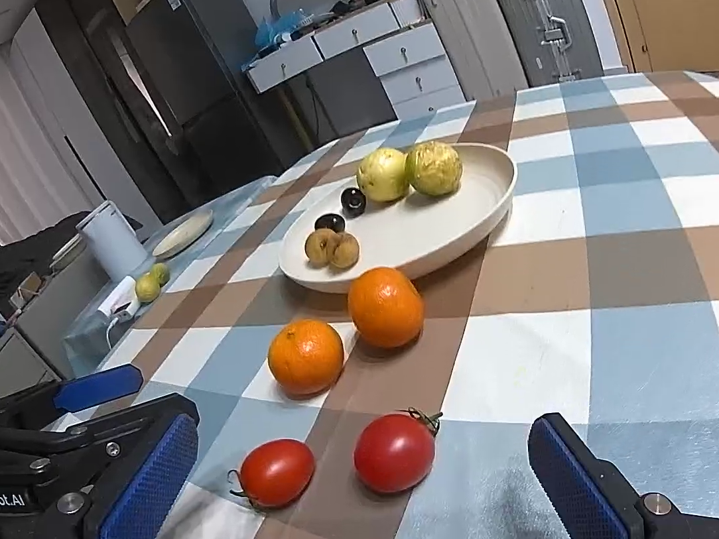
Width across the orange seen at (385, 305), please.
3.6 centimetres
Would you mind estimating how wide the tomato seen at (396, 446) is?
3.0 centimetres
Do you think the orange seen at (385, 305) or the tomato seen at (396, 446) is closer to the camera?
The tomato
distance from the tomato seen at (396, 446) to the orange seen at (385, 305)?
7.8 centimetres
